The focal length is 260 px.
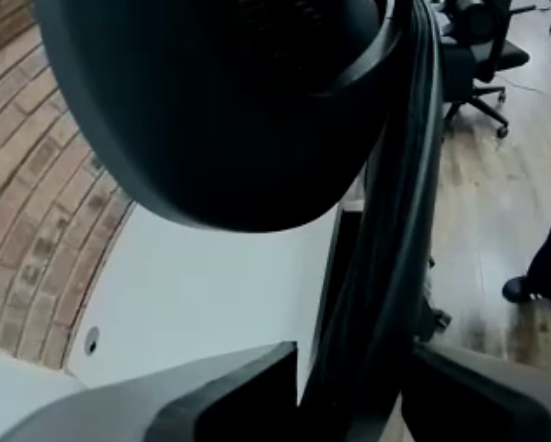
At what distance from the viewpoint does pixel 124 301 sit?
563 millimetres

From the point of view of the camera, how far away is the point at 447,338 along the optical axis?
0.775 m

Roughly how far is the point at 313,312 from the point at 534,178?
1296 millimetres

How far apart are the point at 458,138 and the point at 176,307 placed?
4.917 feet

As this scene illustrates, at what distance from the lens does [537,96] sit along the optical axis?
1014 mm

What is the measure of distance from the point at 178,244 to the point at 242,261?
7.38 inches

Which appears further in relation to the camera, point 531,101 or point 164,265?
point 531,101

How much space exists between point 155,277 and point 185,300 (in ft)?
0.376

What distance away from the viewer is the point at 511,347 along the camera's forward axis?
0.636 meters

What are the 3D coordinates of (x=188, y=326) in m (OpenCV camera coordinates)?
(-0.155, 0.179, 0.449)

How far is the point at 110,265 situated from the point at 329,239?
577 mm

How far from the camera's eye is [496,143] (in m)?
1.038

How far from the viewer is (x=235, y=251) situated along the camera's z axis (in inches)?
19.22

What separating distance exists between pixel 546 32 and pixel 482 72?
6.022ft

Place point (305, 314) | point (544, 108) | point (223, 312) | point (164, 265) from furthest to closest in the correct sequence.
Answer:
point (544, 108)
point (164, 265)
point (223, 312)
point (305, 314)

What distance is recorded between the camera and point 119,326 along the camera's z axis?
20.97 inches

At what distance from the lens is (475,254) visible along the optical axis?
33.91 inches

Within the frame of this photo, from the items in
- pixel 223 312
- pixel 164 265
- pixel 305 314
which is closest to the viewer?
pixel 305 314

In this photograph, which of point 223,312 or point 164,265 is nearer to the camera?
point 223,312

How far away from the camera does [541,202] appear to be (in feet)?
2.568

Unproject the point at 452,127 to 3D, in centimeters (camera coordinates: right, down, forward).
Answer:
(99.6, -55.1, 122.8)

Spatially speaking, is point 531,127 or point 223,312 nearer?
point 223,312

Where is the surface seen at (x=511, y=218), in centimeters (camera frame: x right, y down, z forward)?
(100.5, -0.5, 83.6)
